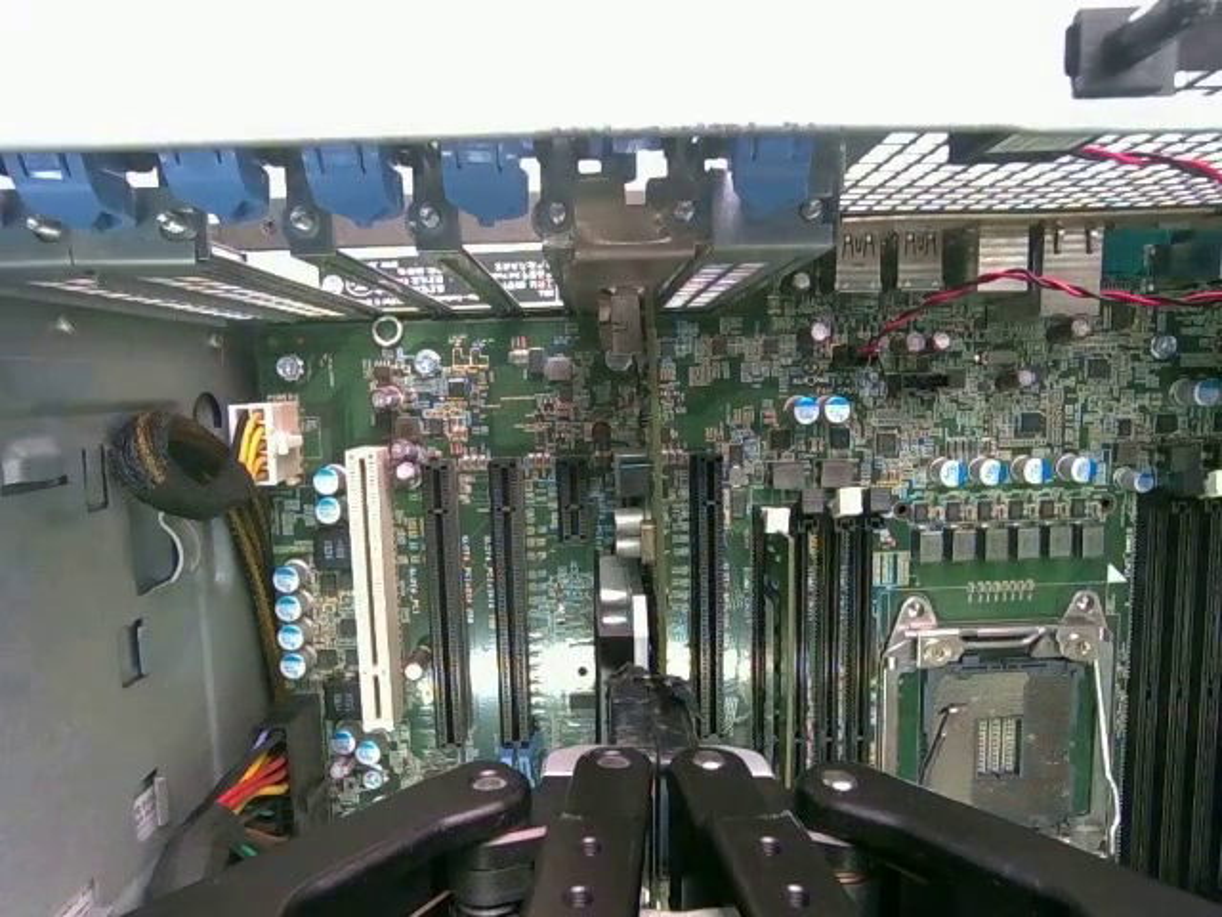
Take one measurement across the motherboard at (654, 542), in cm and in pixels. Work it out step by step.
Real size ≈ 27.5 cm
Opposite edges: (271, 522), (1137, 569)
Size in the image = √((1137 − 271)² + (569 − 522)²) = 867 px
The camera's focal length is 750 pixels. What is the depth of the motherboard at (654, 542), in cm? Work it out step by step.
Depth = focal length × real size ÷ size in the image = 750 × 27.5 ÷ 867 = 23.8 cm
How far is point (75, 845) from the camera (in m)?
0.15
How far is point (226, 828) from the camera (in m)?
0.19
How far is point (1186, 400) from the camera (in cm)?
23.3
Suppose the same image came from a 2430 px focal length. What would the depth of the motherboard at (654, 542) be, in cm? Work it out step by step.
Depth = focal length × real size ÷ size in the image = 2430 × 27.5 ÷ 867 = 77.1 cm
